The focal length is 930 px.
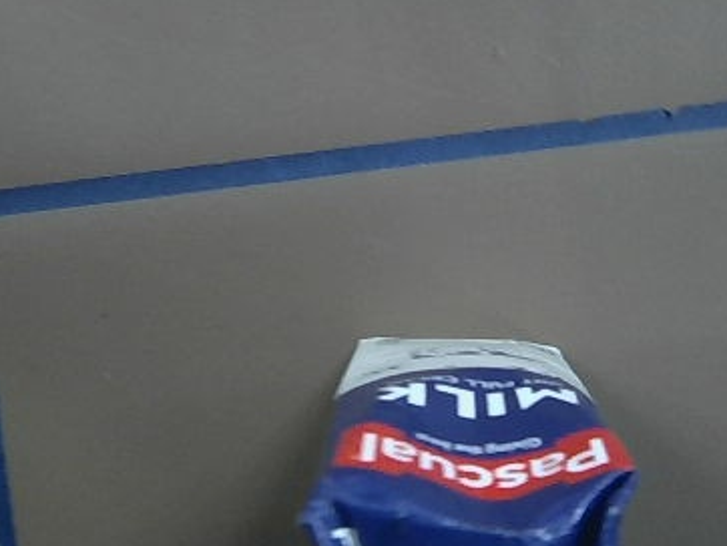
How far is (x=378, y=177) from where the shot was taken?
1.129 feet

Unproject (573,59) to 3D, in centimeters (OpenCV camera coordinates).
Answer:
(7.7, -7.8, 33.6)

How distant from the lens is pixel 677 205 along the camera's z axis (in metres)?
0.34

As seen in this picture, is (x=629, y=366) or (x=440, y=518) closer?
(x=440, y=518)

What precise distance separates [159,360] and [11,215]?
0.08m

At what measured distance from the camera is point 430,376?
0.746 ft

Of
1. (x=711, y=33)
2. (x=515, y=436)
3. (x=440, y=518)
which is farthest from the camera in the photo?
(x=711, y=33)

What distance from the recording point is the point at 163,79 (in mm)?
348

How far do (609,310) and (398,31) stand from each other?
12.9 centimetres

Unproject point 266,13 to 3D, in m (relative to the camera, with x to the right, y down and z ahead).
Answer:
(-0.036, -0.096, 0.343)

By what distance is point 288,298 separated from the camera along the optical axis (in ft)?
1.15

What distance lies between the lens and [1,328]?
1.177 feet

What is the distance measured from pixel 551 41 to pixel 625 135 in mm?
44

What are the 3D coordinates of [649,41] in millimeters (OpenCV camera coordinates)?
(104, -85, 333)

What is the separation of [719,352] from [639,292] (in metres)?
0.04

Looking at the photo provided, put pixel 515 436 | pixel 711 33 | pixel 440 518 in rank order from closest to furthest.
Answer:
pixel 440 518, pixel 515 436, pixel 711 33

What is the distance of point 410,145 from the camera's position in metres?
0.34

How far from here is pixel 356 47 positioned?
1.120 ft

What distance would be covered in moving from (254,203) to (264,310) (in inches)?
1.56

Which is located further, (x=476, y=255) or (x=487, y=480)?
(x=476, y=255)

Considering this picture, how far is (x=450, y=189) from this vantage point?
1.124 ft

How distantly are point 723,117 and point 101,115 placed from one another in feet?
0.75
